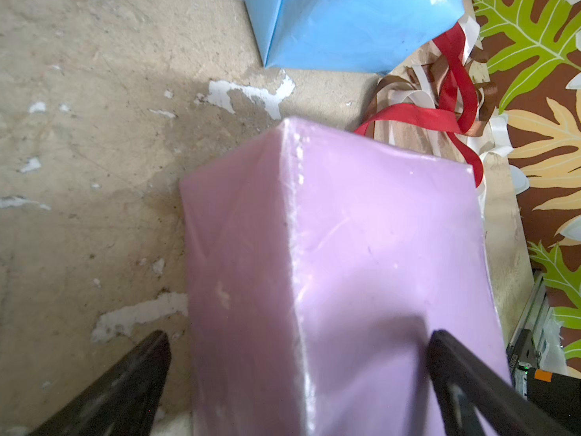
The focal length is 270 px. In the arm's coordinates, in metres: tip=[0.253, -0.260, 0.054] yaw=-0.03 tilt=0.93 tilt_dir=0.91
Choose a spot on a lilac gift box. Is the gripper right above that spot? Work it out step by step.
Lilac gift box: at (336, 244)
Where the gripper would land: (302, 347)
Gap right in the picture ≈ -0.013 m (as if seen from straight overhead; perspective puts the point's pixel right of the landing spot)
Gap up in the picture ≈ 0.032 m
Picture right, in the arm's axes = (cos(yaw), sin(yaw)) = (cos(-0.03), sin(-0.03)) = (1.000, -0.030)
Picture up, in the arm's axes = (-sin(yaw), cos(yaw)) = (0.030, 1.000)
Move = gap right × picture right + gap up × picture up = -0.013 × (1.000, -0.030) + 0.032 × (0.030, 1.000) = (-0.012, 0.032) m
Goal = tip + move = (0.253, -0.260) + (-0.012, 0.032) = (0.241, -0.228) m
Distance to move = √((-0.012)² + 0.032²) = 0.034 m
Lined up (within 0.02 m)? 0.034 ≥ 0.02, so no
